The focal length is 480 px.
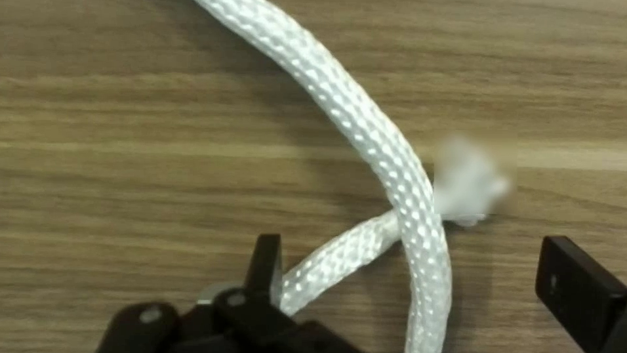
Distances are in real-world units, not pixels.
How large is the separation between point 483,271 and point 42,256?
161 mm

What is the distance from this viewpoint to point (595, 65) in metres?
0.169

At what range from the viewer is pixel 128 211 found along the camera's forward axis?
169 mm

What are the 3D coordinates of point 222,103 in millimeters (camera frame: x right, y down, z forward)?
(-31, -25, 164)

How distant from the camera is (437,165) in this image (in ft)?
0.566

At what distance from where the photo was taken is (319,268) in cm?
16.6

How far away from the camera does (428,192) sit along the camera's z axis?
0.155m

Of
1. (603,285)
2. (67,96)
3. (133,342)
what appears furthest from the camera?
(67,96)

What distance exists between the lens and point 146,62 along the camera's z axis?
0.524 ft

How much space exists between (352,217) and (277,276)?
4.5 centimetres

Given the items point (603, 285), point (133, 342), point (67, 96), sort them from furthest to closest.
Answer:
1. point (67, 96)
2. point (603, 285)
3. point (133, 342)

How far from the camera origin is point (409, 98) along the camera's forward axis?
0.549 ft

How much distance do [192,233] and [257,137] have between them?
42 mm

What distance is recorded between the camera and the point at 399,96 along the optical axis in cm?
16.7

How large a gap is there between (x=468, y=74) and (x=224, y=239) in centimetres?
10.4

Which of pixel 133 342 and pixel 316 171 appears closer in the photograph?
pixel 133 342

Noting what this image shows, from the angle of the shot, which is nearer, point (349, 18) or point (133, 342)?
point (133, 342)

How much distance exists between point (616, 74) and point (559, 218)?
0.055m

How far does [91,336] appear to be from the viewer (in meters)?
0.177

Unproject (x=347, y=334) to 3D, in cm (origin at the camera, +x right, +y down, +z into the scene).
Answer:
(1.3, 6.1, 18.3)

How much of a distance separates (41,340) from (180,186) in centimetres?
7.8

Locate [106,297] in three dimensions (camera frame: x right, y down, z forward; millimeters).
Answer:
(-75, 44, 174)
